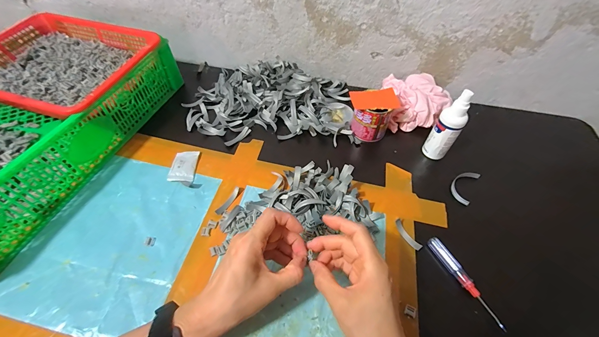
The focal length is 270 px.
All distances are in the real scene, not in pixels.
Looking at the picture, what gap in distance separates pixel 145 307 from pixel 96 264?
94 millimetres

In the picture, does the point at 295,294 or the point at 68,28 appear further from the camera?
the point at 68,28

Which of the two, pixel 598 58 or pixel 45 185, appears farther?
pixel 598 58

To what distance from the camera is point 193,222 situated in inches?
15.47

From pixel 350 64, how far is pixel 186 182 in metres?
0.406

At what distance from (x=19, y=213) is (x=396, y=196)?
0.536 metres

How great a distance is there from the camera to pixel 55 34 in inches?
21.66

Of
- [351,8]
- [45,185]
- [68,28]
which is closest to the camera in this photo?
[45,185]

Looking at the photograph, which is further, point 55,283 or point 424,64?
point 424,64

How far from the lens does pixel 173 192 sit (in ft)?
1.382

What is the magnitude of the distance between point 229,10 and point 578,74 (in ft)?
2.204

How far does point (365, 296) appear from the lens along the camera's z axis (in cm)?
25.4

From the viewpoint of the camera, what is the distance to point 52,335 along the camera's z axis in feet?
0.997

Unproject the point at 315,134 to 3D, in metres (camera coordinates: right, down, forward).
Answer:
(0.031, -0.065, 0.505)

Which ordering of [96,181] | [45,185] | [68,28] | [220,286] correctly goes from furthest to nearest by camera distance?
[68,28] > [96,181] > [45,185] > [220,286]

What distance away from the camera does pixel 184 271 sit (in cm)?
34.9

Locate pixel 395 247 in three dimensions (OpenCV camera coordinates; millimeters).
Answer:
(134, 110, 373)

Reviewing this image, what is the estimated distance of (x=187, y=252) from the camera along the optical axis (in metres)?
0.363

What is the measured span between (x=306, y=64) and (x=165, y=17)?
0.322 m

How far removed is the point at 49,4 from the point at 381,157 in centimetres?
83.2

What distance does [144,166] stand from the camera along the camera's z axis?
0.451 m

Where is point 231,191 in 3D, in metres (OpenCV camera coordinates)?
(-0.108, 0.037, 0.425)

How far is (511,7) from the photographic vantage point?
43.5cm
